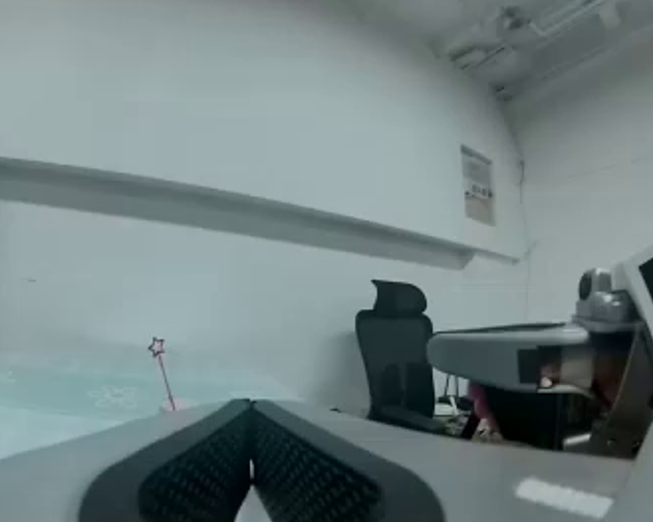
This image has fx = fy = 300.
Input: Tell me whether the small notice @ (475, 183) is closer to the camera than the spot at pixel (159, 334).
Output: No.
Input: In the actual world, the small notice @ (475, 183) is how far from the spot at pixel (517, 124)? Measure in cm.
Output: 111.1
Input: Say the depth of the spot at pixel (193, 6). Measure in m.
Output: 1.174
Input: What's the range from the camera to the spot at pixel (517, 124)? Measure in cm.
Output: 265.3
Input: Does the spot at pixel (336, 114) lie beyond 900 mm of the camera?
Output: Yes.
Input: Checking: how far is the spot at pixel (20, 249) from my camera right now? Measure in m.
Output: 0.856
